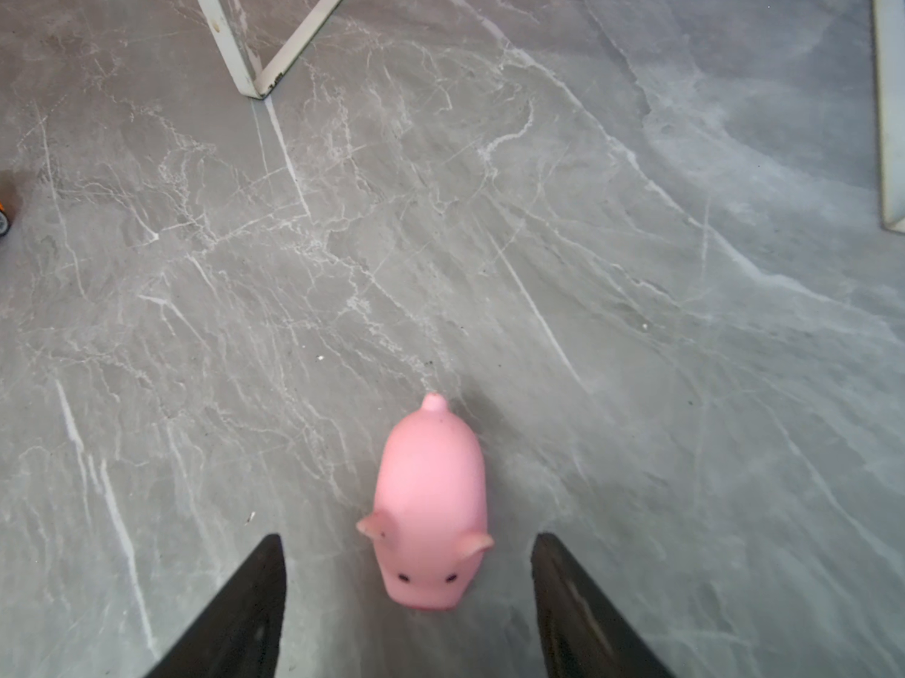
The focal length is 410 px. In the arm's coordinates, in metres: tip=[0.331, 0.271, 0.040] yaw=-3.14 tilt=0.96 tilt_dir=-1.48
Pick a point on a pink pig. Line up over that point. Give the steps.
Pink pig: at (424, 525)
Where the gripper would land: (405, 553)
Gap right in the image ≈ 0.005 m
Gap up in the image ≈ 0.005 m
Image right, in the arm's axes = (cos(yaw), sin(yaw)) = (cos(-3.14), sin(-3.14)) = (-1.000, -0.002)
Image up, in the arm's axes = (-sin(yaw), cos(yaw)) = (0.002, -1.000)
Move = gap right * image right + gap up * image up = 0.005 * (-1.000, -0.002) + 0.005 * (0.002, -1.000) = (-0.005, -0.005) m
Goal = tip + move = (0.331, 0.271) + (-0.005, -0.005) = (0.326, 0.266) m
Distance to move = sqrt((-0.005)^2 + (-0.005)^2) = 0.007 m
Lined up already (within 0.02 m)? 0.007 < 0.02, so yes
